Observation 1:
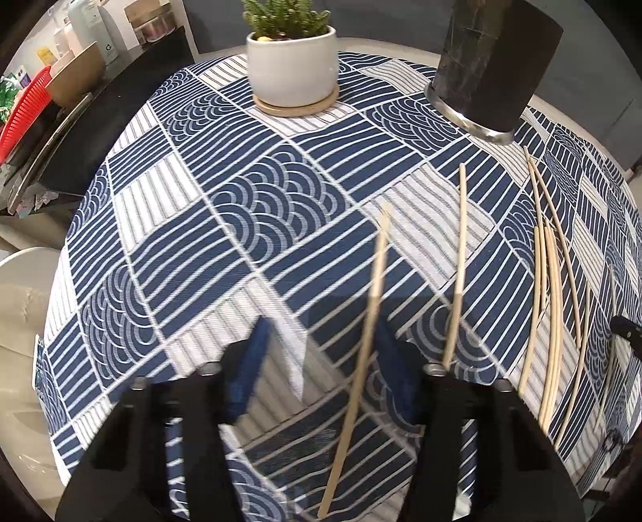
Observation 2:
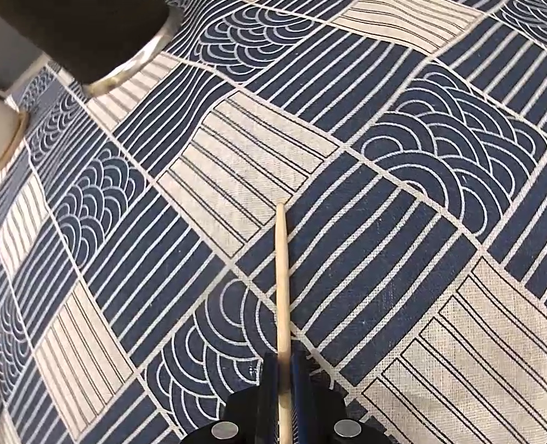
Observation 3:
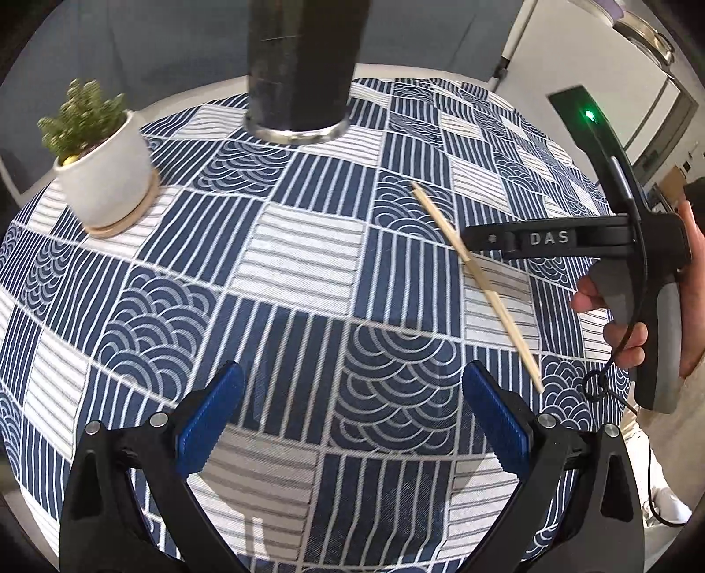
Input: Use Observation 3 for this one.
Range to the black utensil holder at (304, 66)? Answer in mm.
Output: 162 mm
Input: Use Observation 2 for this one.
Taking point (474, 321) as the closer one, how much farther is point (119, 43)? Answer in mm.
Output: 117 mm
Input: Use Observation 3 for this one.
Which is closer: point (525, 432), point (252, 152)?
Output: point (525, 432)
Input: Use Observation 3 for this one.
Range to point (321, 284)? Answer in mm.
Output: 160 mm
